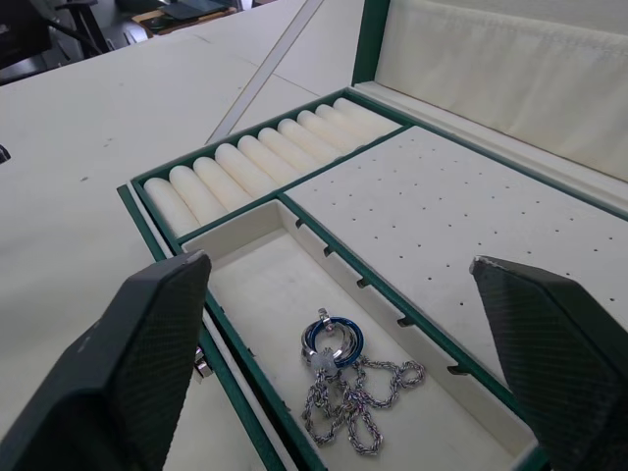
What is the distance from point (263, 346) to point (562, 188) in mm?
147

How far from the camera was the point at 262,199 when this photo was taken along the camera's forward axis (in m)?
0.18

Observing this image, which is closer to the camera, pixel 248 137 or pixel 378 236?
pixel 378 236

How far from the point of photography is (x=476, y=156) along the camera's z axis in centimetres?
19.3

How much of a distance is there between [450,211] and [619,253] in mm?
62

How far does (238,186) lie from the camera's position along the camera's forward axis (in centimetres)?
19.9

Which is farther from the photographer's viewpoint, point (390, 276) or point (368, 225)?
point (368, 225)

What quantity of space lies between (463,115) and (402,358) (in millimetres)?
162

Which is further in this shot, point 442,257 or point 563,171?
point 563,171

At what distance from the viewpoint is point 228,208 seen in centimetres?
18.6

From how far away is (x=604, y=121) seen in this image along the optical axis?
6.88 inches

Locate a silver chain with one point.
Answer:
(345, 393)

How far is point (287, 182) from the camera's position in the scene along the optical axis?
0.20m

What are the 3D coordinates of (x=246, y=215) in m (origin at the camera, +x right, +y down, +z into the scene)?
(-0.030, -0.009, 0.177)

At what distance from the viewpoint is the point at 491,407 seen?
4.29 inches

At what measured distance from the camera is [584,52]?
0.569 feet

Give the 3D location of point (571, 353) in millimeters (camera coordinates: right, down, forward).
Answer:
(45, 21, 66)

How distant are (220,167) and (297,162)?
1.83 inches
